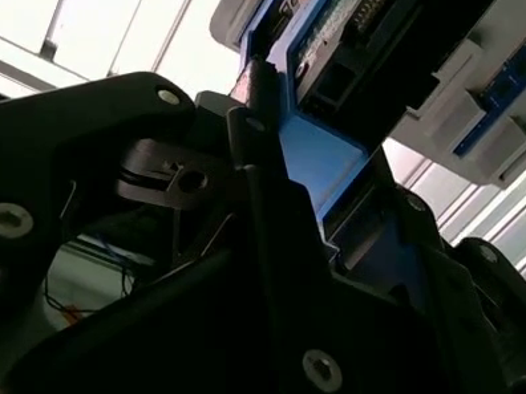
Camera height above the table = 290 millimeters.
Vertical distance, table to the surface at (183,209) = 205 millimeters.
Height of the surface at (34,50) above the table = 0 millimeters.
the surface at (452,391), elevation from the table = 245 millimeters.
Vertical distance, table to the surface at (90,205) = 212 millimeters.
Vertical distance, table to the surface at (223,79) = 0 millimeters.
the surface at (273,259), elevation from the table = 232 millimeters.
